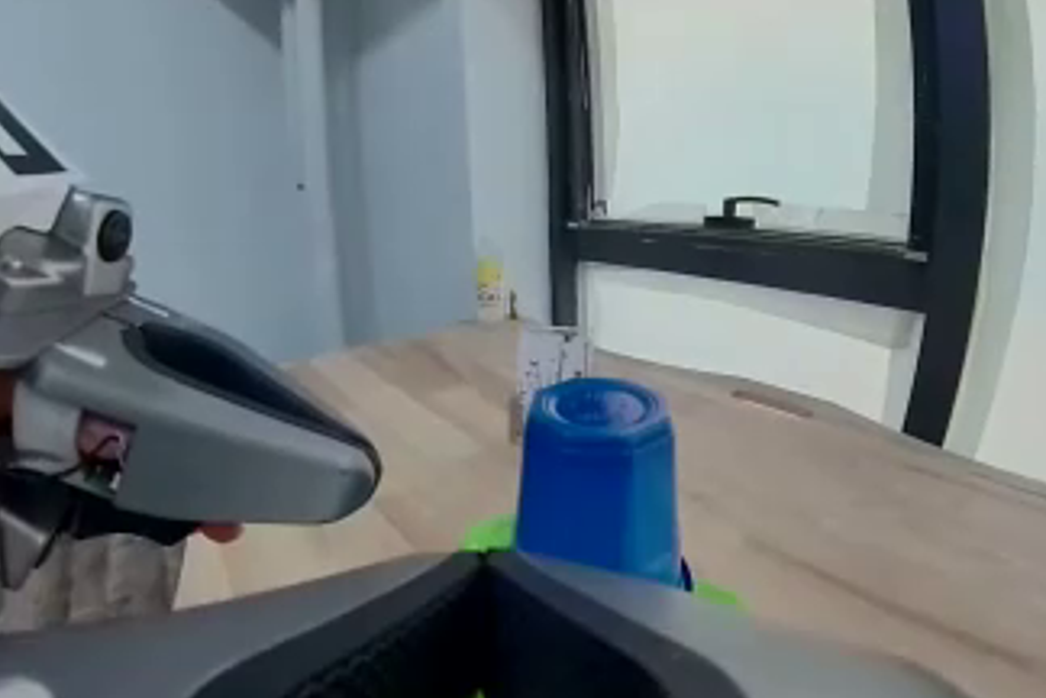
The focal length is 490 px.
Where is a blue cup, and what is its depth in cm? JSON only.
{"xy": [598, 473], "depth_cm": 13.4}
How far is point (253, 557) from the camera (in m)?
0.394
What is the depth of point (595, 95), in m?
1.211
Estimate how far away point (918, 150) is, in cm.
60.3
